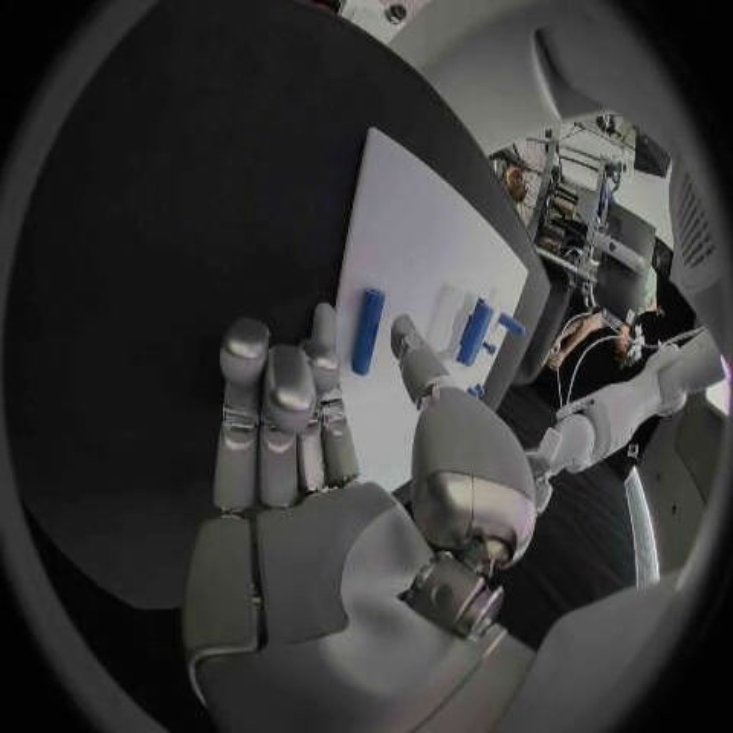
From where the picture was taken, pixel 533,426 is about 163.5 cm away.
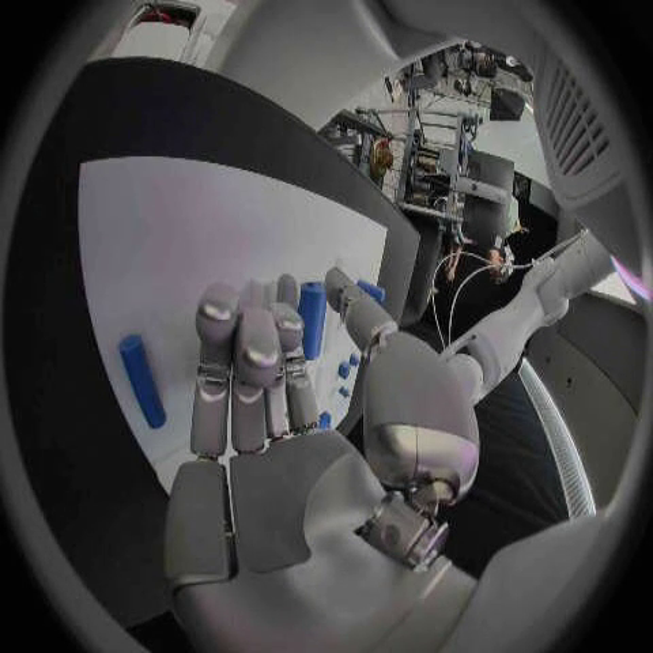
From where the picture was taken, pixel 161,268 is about 8.0 cm away.
